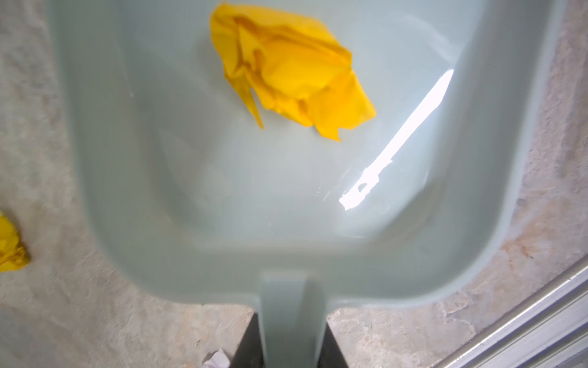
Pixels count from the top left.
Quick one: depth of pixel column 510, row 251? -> 157 mm
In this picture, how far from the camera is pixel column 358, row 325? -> 191 mm
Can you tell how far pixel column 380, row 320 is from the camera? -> 186 mm
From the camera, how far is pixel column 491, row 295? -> 167 mm
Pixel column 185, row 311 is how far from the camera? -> 214 mm
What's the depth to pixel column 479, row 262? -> 157 mm
